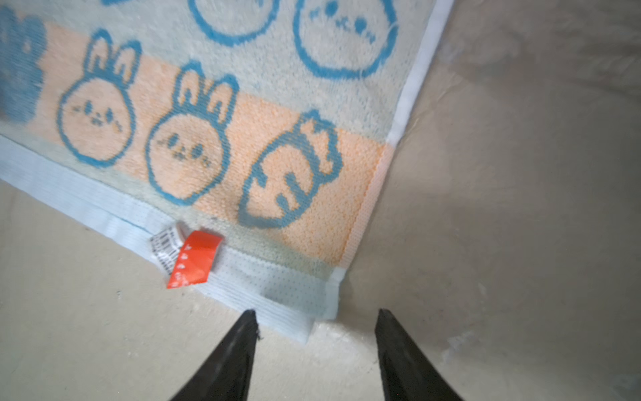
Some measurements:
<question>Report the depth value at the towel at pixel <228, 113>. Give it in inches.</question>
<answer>approximately 4.7 in</answer>
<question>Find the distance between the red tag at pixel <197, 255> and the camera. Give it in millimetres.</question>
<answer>approximately 119 mm</answer>
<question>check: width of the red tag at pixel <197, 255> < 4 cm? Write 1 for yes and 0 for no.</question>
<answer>1</answer>
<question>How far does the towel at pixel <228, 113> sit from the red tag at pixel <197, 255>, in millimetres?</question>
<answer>approximately 72 mm</answer>
